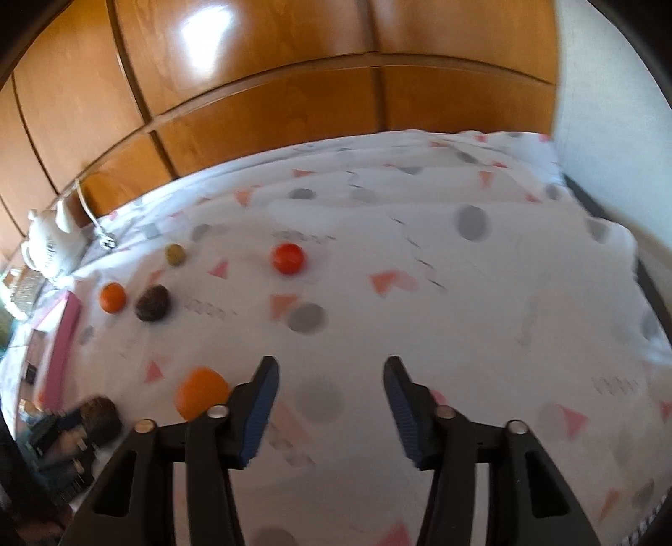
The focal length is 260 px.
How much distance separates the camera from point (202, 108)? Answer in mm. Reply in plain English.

Point (202, 108) is at a depth of 303 millimetres.

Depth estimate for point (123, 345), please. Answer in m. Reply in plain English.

The camera sees point (123, 345) at a depth of 0.207 metres.

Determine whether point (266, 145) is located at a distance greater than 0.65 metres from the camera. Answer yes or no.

no

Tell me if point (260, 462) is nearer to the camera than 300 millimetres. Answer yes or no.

yes

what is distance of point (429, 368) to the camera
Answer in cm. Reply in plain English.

From where the picture was taken, point (429, 368) is about 15.5 centimetres away.

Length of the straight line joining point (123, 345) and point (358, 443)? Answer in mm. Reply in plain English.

Going straight from point (123, 345) to point (358, 443) covers 251 millimetres.

